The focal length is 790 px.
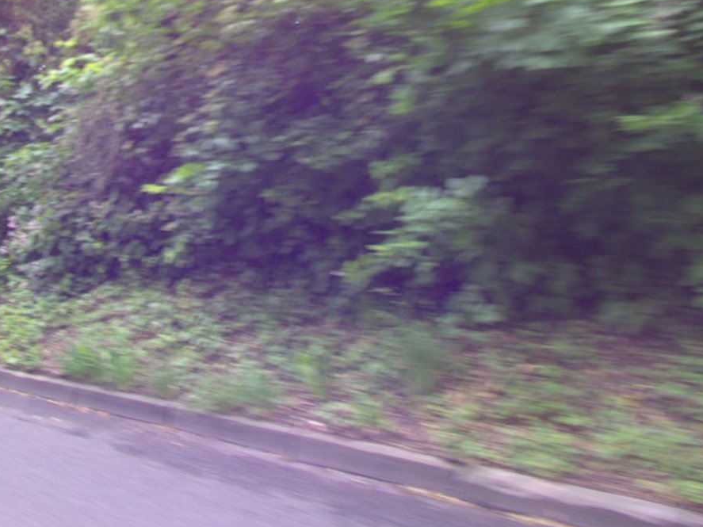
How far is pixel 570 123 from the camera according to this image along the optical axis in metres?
5.23

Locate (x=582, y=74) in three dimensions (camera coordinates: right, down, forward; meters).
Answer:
(1.52, -1.24, 5.61)

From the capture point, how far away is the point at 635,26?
16.0ft

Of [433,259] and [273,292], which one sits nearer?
[433,259]

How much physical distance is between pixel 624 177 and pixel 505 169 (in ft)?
2.44

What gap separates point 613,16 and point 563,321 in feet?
6.08

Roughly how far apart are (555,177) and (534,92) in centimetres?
61

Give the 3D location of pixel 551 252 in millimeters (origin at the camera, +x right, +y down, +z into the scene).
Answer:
(1278, -87, 5583)

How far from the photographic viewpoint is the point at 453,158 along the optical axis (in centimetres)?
613

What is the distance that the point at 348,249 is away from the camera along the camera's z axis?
20.5 ft

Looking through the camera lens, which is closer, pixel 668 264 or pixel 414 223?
pixel 668 264

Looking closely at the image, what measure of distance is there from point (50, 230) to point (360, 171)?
3474 millimetres

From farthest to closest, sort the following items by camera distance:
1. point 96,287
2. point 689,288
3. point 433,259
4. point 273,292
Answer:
1. point 96,287
2. point 273,292
3. point 433,259
4. point 689,288

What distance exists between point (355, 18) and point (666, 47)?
2.39m

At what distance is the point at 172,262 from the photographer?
7.30m

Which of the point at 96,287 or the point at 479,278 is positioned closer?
the point at 479,278

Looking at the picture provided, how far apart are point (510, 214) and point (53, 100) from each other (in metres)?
6.35

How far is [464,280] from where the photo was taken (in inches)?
236

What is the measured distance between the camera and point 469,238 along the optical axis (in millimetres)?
5665

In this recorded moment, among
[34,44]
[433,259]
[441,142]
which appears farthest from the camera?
[34,44]

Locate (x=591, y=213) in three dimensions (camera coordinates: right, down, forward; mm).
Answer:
(1624, -355, 5905)

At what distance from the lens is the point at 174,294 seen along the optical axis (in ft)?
23.0

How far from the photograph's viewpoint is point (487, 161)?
5.50 metres
